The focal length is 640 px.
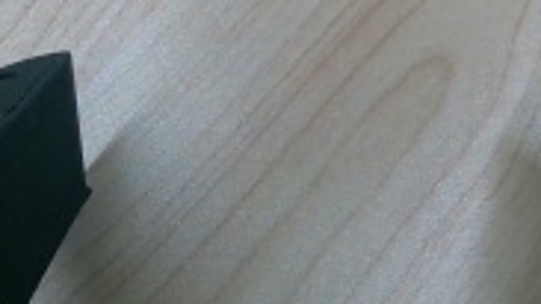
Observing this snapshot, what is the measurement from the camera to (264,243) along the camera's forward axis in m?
0.10

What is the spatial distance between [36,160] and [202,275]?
34 millimetres

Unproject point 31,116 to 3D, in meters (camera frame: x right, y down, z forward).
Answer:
(-0.027, -0.004, 0.073)

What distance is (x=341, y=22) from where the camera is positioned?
0.11 m

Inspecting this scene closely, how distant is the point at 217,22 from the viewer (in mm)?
113

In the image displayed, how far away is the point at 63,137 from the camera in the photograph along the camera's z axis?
0.08 meters

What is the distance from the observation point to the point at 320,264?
0.10m

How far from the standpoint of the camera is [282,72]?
0.360ft

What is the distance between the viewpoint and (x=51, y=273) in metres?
0.10

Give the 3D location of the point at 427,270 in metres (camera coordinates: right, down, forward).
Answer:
(0.023, 0.017, 0.098)

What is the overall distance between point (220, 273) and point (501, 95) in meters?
0.06

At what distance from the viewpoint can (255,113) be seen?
0.351 ft

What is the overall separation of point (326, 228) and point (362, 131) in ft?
0.06

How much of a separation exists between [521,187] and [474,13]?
0.03 meters

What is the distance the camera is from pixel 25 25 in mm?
114

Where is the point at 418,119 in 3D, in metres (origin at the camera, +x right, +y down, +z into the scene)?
(0.025, -0.006, 0.107)

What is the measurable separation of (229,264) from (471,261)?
36mm

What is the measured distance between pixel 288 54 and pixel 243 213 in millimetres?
29
